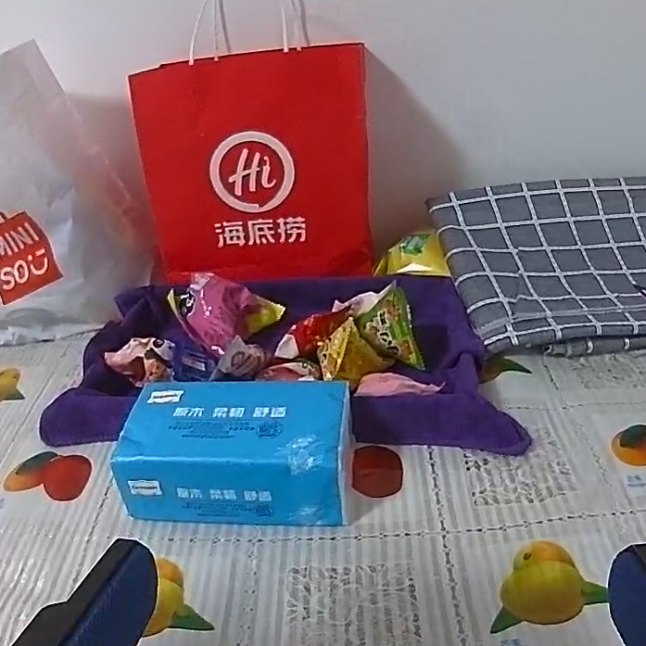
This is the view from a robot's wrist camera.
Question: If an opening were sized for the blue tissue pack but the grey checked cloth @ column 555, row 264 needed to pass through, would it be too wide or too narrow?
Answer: too narrow

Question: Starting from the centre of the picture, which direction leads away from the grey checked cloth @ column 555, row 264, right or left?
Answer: left

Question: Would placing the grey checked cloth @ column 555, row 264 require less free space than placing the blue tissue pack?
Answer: no

